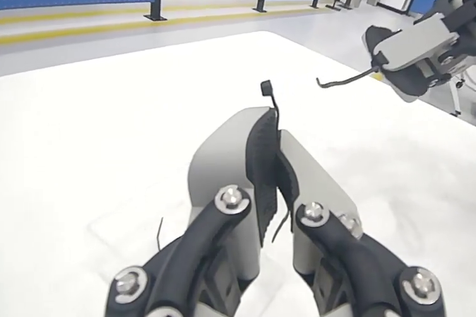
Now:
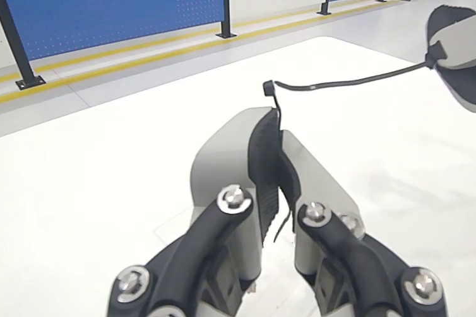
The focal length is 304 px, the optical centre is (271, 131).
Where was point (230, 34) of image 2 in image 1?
[159, 17]
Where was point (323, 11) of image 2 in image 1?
[259, 8]
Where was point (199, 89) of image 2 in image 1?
[134, 70]
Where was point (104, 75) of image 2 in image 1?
[6, 46]
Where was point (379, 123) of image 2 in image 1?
[318, 120]
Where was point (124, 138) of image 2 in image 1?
[41, 117]
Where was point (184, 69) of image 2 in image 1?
[106, 49]
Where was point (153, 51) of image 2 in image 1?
[70, 25]
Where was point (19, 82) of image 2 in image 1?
out of view
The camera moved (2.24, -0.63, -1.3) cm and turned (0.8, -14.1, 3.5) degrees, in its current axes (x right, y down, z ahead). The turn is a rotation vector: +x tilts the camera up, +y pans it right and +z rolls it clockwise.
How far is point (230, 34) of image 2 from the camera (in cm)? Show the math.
In image 1: (159, 17)
Lens distortion: small
Without the rotation = (159, 17) rotated by (-0.8, 14.1, -3.5) degrees = (233, 33)
Disparity in x = 233 - 230 = 3 px, too small to triangulate
Depth ≈ 244.4 cm
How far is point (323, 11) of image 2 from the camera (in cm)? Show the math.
In image 1: (259, 8)
Lens distortion: small
Without the rotation = (259, 8) rotated by (-0.8, 14.1, -3.5) degrees = (327, 9)
Disparity in x = 327 - 323 = 4 px, too small to triangulate
Depth ≈ 317.7 cm
